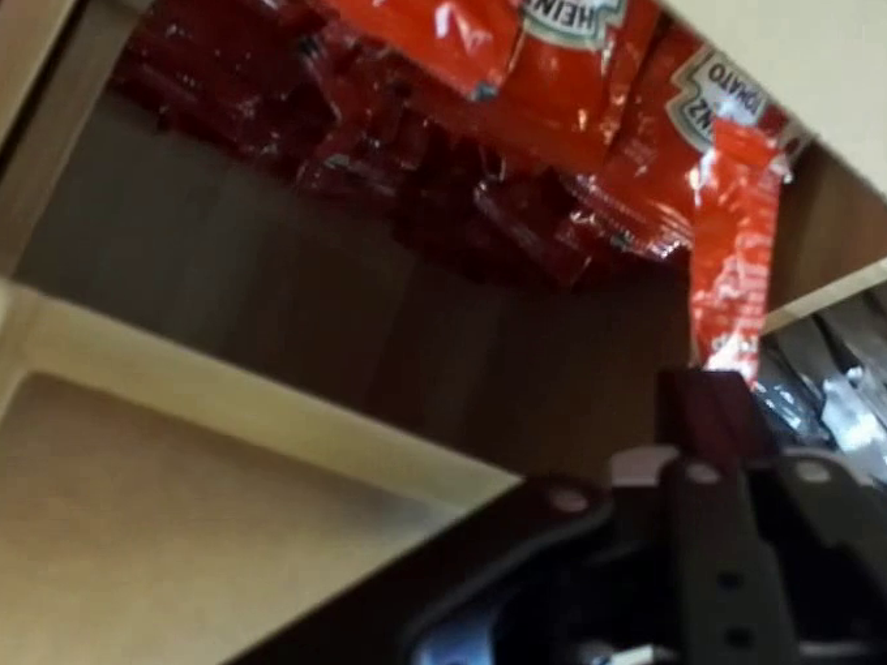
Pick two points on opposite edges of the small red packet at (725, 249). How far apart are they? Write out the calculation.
Actual span ≈ 1.6 cm
Opposite edges: (693, 245), (771, 255)
Span in the image = √((771 − 693)² + (255 − 245)²) = 79 px
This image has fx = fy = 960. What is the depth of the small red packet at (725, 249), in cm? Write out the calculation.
Depth = focal length × actual span ÷ span in the image = 960 × 1.6 ÷ 79 = 19.4 cm
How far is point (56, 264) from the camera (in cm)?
23.1
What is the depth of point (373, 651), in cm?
9.3
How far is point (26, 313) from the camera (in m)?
0.096
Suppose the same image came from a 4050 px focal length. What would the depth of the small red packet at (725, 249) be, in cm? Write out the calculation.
Depth = focal length × actual span ÷ span in the image = 4050 × 1.6 ÷ 79 = 82.0 cm
